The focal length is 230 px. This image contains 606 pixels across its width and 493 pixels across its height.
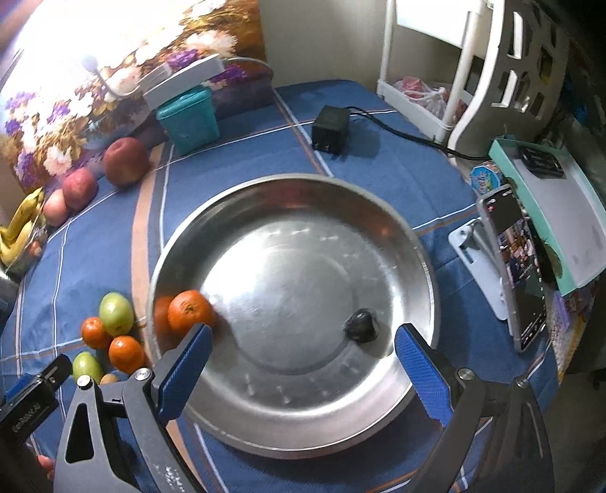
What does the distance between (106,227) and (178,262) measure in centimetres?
17.7

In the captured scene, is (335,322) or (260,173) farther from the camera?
(260,173)

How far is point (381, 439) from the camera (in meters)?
0.136

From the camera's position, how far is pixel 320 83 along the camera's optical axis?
1.254 feet

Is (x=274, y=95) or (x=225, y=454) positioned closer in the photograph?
(x=225, y=454)

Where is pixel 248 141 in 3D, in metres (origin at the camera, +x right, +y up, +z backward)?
(-0.074, 0.167, -0.289)

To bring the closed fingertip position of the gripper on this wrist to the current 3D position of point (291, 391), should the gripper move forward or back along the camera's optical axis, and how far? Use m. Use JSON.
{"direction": "forward", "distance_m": 0.031}

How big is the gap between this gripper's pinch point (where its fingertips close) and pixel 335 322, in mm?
61

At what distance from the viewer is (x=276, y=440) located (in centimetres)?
12.3

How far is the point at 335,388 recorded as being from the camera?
15.9 cm

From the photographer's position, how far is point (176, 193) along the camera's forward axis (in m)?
0.250

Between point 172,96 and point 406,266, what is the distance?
1.141 feet

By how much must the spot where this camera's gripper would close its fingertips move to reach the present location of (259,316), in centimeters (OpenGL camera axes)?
(-3.7, -0.9, -5.9)

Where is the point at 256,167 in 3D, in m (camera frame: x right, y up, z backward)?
(-0.054, 0.114, -0.262)

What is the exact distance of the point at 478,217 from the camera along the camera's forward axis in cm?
20.3

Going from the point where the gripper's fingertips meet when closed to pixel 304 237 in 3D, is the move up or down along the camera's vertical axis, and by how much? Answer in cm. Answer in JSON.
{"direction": "up", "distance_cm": 5.8}

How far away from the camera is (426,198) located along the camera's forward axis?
23.5 centimetres

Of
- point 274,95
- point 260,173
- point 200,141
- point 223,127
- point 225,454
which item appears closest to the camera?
point 225,454

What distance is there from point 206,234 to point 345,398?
185 millimetres

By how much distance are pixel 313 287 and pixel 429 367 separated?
0.434 ft

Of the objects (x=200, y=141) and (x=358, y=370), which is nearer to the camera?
(x=358, y=370)

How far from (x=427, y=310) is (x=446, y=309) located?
1.87 inches

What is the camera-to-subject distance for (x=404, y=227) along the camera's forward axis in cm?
18.1

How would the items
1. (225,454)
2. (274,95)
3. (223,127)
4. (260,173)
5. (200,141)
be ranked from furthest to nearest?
(274,95) → (223,127) → (200,141) → (260,173) → (225,454)

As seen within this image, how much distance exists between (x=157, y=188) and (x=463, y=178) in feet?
1.370

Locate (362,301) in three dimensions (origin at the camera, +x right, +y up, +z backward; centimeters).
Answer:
(5.1, -3.4, -18.9)

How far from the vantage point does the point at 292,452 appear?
113 mm
